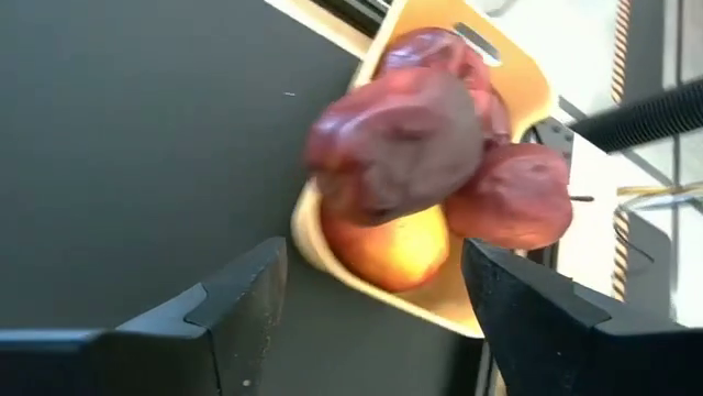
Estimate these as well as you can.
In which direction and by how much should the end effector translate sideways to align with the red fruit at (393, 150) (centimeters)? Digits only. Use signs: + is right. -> +1.1
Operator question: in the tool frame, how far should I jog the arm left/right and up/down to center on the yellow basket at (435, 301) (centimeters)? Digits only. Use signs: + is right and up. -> [+4.7, -9.6]
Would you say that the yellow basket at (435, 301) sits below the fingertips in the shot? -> yes
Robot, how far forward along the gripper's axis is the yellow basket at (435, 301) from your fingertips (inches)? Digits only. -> 4.1
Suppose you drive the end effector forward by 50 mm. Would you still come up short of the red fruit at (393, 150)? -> yes
